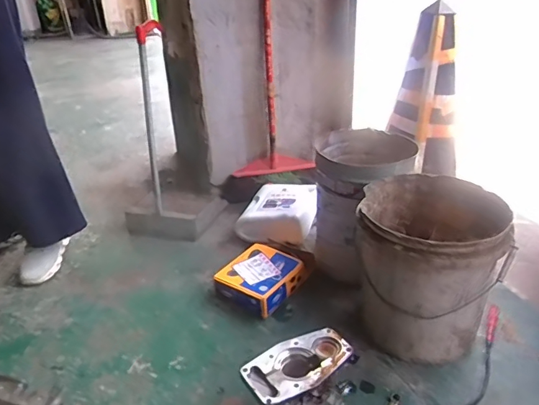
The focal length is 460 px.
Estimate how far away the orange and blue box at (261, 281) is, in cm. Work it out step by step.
Edge pixels: (235, 303), (285, 252)
Physical size ≈ 18.8 cm
Apparent size = √((285 − 235)² + (303 − 252)²) = 71 px
Distance = focal length × physical size / apparent size = 460 × 18.8 / 71 = 121.8 cm
